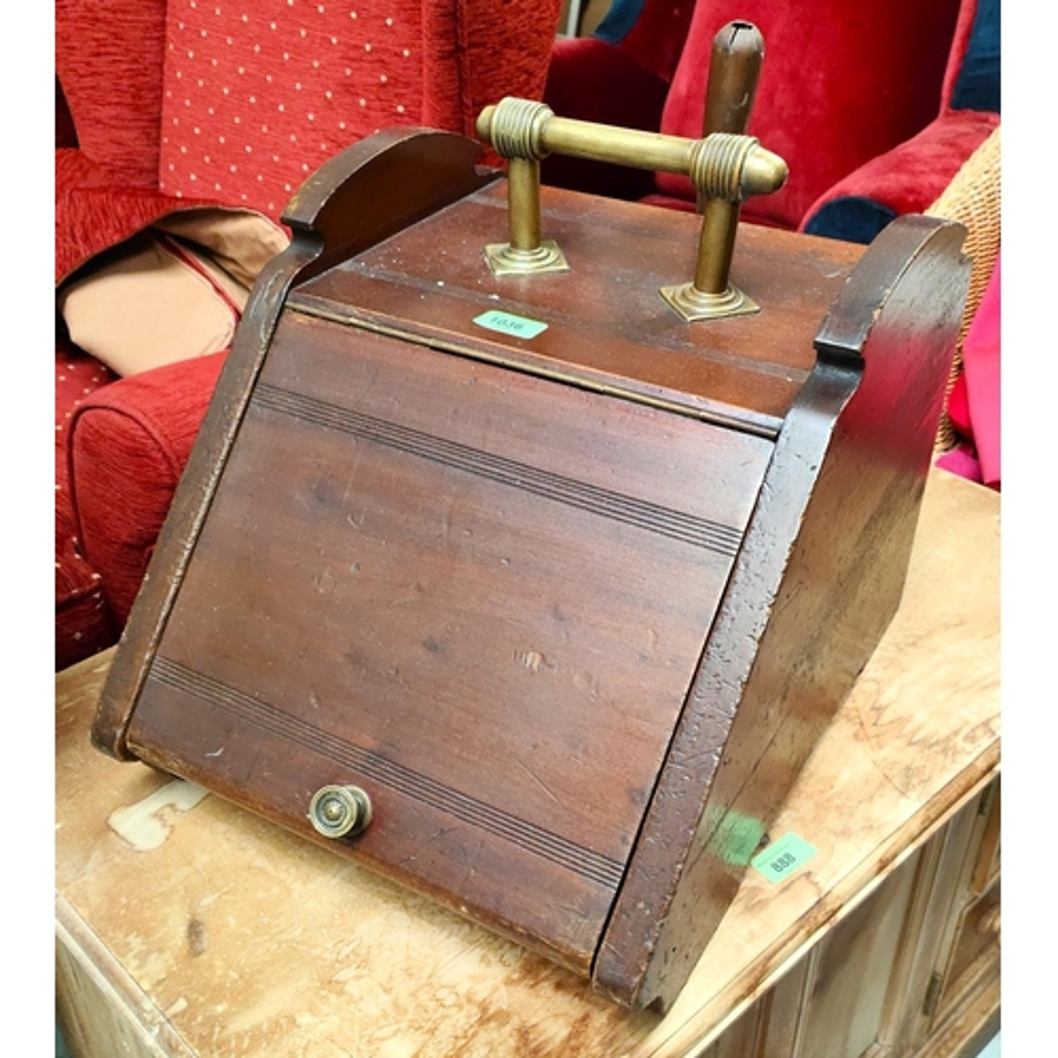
Find the depth of the red sofa arm at pixel (134, 466). No need to be exact. Don't use digits. one hundred twenty-seven centimetres
Grasp planning: width of the wooden drawer front? No need to be exact. Don't use digits. thirty-seven centimetres
What's the minimum gripper opening that fits around the brass carrying handle? No need to be exact. Don't use digits. seventeen centimetres
Give me the depth of the wooden drawer front. No need to be exact. Don't use digits. ninety-nine centimetres
